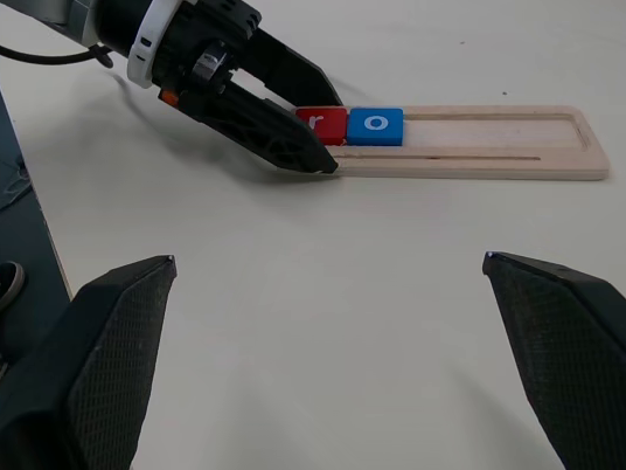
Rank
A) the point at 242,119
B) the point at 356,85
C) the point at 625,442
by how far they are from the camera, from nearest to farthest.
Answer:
the point at 625,442 < the point at 242,119 < the point at 356,85

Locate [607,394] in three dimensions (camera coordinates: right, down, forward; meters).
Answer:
(0.042, 0.023, 0.068)

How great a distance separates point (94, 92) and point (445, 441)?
308 millimetres

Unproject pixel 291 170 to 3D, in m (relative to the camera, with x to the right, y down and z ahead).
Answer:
(-0.011, -0.033, 0.235)

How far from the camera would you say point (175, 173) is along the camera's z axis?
0.253 metres

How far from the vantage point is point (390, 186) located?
0.236 m

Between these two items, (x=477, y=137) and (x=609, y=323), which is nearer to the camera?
(x=609, y=323)

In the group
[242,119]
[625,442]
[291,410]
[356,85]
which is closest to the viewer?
[625,442]

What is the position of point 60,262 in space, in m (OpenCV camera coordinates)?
(-0.122, 0.013, 0.215)

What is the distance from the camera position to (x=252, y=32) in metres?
0.225

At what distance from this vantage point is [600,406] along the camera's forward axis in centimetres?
6.9

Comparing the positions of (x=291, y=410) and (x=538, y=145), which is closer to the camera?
(x=291, y=410)

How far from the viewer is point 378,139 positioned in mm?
246

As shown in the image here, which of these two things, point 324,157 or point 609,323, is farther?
point 324,157

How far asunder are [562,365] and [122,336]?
0.072 meters

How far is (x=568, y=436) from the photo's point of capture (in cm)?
7.7

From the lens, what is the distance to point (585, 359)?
0.072 meters

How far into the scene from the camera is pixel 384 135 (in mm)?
246

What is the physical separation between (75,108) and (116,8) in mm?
119

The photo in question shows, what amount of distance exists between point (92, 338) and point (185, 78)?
17.4cm

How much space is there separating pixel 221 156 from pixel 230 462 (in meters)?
0.164

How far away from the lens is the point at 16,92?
320mm

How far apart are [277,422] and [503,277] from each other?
3.78 inches
